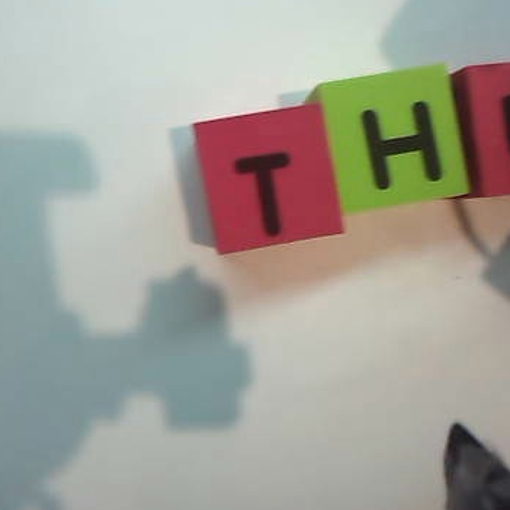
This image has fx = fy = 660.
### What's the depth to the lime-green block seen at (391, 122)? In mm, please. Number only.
249

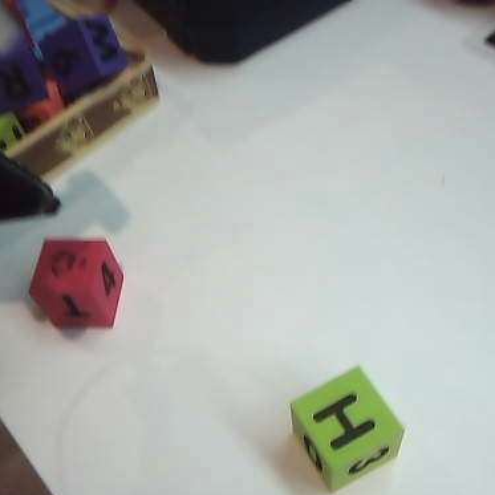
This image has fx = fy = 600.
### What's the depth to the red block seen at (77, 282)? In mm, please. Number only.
447

